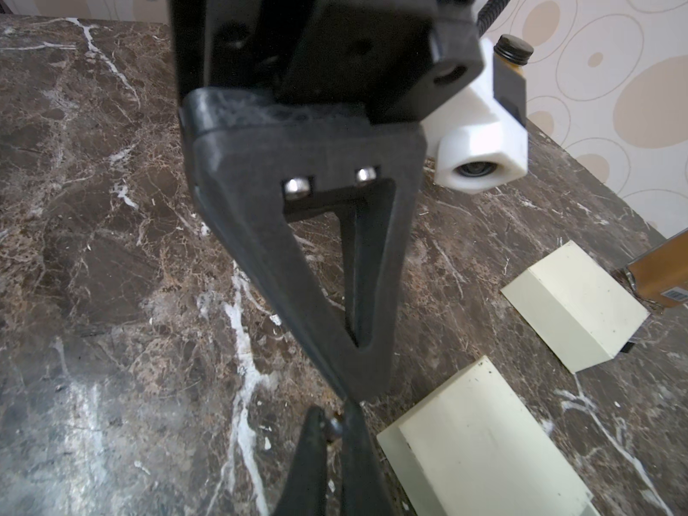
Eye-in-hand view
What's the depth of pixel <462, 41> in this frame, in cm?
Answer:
about 6.6 cm
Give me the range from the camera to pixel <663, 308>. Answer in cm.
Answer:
about 32.0 cm
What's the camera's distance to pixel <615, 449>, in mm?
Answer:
about 217 mm
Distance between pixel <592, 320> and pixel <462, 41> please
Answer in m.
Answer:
about 0.250 m
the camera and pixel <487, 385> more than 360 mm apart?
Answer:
no
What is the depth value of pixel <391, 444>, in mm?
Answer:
about 164 mm
